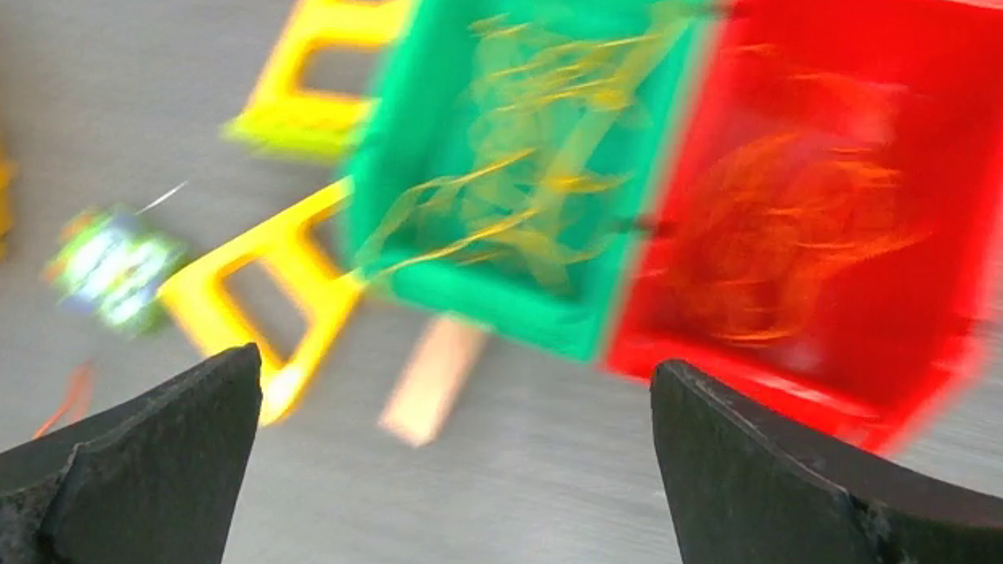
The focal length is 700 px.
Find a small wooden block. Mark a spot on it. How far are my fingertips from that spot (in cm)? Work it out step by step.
Where the fingertips would meet: pixel (451, 367), depth ≈ 14.9 cm
Small wooden block: pixel (449, 346), depth ≈ 33.9 cm
Forward = object depth - fingertip depth = 33.9 - 14.9 = 19.0 cm
Right of the fingertips ≈ -0.5 cm
Down from the fingertips ≈ 1.1 cm
Straight-line distance = sqrt(forward^2 + right^2 + down^2) = sqrt(19.0^2 + (-0.5)^2 + 1.1^2) = 19.0 cm
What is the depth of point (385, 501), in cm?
35.0
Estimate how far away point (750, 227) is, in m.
0.323
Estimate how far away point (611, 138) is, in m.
0.332
